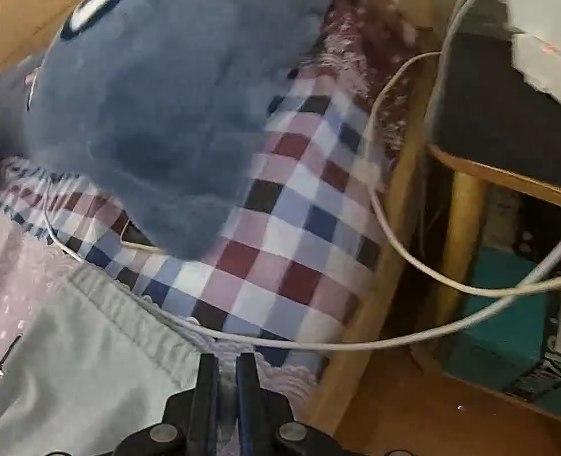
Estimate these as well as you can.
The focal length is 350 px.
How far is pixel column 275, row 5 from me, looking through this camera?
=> Close to 0.273 meters.
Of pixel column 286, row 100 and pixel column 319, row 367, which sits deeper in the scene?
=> Pixel column 286, row 100 is farther.
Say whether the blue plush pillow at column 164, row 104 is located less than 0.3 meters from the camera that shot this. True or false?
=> true
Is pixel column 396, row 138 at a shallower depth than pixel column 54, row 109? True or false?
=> false
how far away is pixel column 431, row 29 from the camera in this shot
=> Around 0.381 meters.
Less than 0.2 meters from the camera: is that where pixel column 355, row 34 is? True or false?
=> false
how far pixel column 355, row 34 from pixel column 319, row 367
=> That's roughly 0.320 meters.
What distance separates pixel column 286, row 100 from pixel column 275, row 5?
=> Looks like 0.092 meters.
